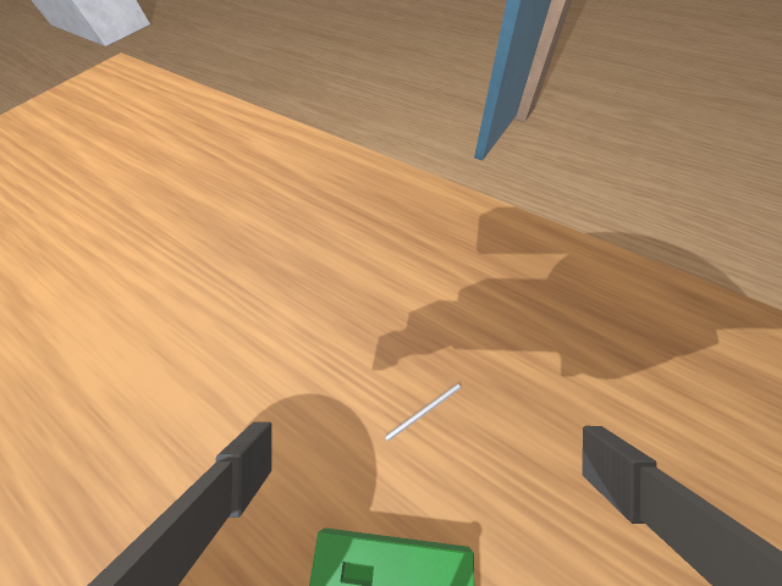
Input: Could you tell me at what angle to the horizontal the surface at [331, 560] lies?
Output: 0 degrees
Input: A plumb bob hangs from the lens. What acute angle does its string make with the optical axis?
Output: 29 degrees
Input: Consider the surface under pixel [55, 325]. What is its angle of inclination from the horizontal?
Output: 0 degrees
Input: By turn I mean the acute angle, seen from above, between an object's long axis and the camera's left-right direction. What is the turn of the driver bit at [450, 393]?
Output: 33 degrees
